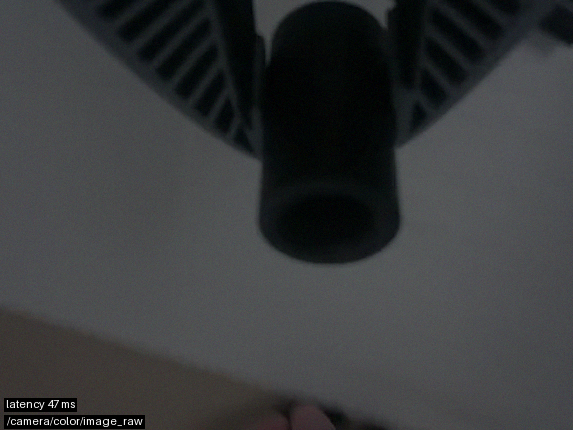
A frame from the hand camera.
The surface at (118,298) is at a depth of 31.6 centimeters.
